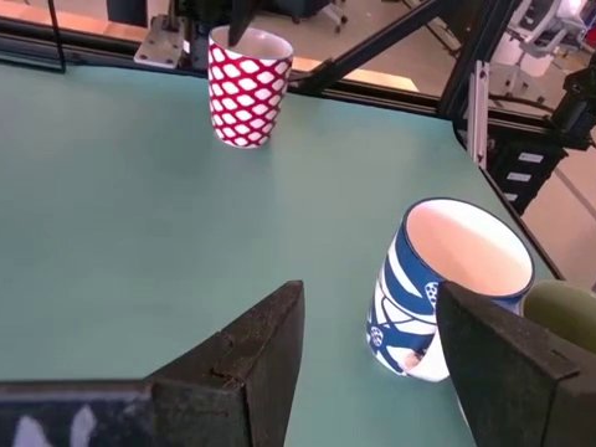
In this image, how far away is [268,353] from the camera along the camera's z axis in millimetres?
71

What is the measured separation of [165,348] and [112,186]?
169mm

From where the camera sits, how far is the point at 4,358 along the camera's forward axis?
0.243m

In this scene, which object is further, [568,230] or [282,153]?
[568,230]

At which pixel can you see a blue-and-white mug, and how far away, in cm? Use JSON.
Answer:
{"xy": [411, 276], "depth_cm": 22.2}

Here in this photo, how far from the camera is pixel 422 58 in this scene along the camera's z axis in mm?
3414

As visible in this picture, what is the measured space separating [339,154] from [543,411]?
0.433 metres

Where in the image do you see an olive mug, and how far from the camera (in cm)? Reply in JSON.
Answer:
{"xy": [591, 335], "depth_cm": 24.3}

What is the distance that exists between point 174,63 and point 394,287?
0.432 meters

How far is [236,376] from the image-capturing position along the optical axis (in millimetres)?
60

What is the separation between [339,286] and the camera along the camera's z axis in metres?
0.328

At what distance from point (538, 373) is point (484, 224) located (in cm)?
22.1

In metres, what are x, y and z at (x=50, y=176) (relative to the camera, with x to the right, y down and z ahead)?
(-0.209, -0.039, 0.360)

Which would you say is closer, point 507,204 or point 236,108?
point 236,108

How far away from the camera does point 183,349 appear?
10.43 inches

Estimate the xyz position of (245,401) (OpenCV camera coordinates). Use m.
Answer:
(-0.008, 0.026, 0.060)

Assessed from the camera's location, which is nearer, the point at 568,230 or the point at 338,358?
the point at 338,358

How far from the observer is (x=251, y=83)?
398mm

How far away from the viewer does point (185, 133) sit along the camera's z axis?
1.463ft
